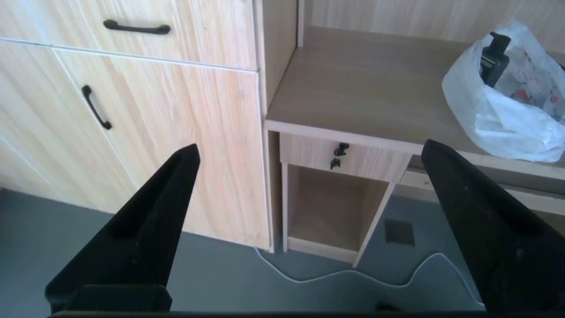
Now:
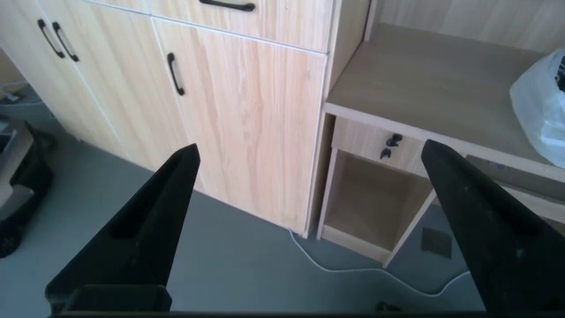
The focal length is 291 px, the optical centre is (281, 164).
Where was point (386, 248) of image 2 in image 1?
[352, 249]
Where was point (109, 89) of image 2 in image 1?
[23, 130]
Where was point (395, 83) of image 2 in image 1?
[334, 89]
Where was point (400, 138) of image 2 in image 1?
[347, 146]
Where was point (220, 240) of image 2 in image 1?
[182, 272]
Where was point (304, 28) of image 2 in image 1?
[228, 47]
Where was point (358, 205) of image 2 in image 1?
[320, 210]
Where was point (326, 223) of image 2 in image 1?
[290, 234]
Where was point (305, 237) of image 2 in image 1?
[271, 251]
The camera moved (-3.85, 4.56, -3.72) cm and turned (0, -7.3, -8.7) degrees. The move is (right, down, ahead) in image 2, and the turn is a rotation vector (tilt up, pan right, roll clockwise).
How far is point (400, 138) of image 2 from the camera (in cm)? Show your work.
In image 1: (347, 146)
Lens distortion: small
Without the rotation = (347, 146) rotated by (0, 7.3, 8.7) degrees = (389, 159)
Parallax in y = 159 - 138 = 21 px
Pixels from centre = 159 - 164 = -5 px
Depth = (focal length * move down - pixels from centre * move ahead) / parallax = (291 * 4.56 - (-5) * (-3.72)) / 21 = (1326.96 - 18.6) / 21 = 1308.36 / 21 = 62.3 cm
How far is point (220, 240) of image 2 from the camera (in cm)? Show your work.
In image 1: (182, 272)
Lens distortion: small
Without the rotation = (182, 272) rotated by (0, 7.3, 8.7) degrees = (207, 255)
Parallax in y = 255 - 240 = 15 px
Pixels from centre = 255 - 164 = 91 px
Depth = (focal length * move down - pixels from centre * move ahead) / parallax = (291 * 4.56 - 91 * (-3.72)) / 15 = (1326.96 - (-338.52)) / 15 = 1665.48 / 15 = 111.0 cm
